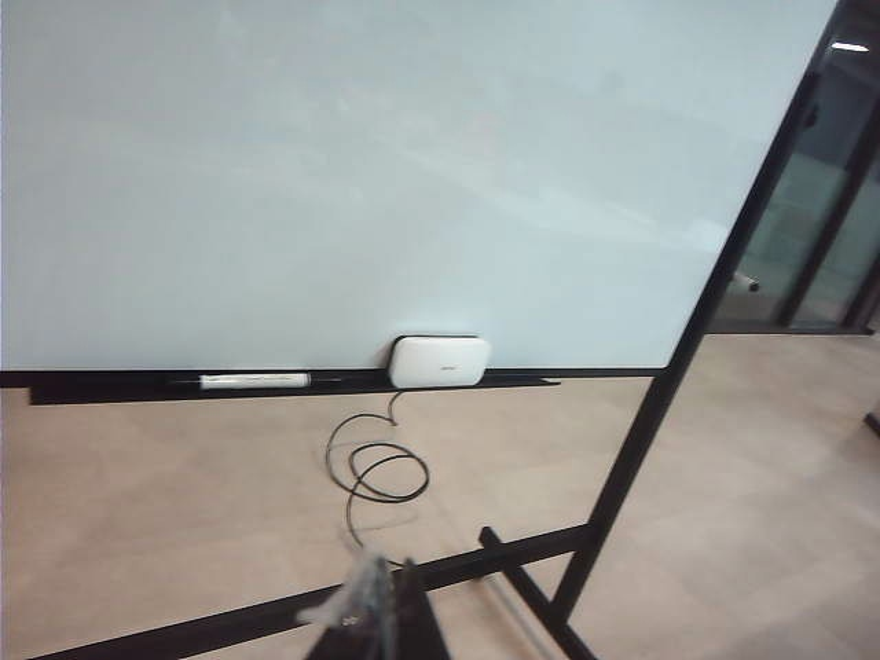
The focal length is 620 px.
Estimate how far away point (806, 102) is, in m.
0.869
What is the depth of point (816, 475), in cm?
251.9
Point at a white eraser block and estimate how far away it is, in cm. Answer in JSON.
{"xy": [422, 360], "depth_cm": 71.7}
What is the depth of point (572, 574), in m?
1.214
